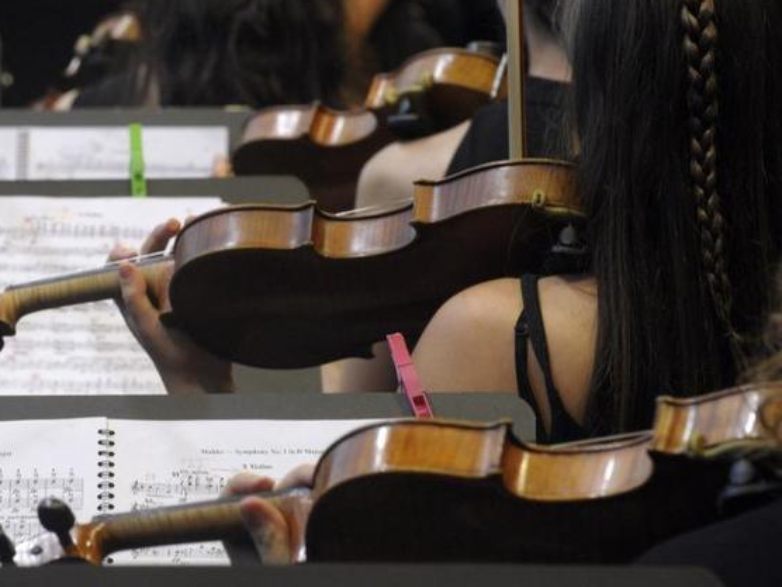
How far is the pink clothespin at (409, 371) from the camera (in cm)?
350.0
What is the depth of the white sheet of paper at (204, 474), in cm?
347.9
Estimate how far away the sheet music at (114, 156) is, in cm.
590.6
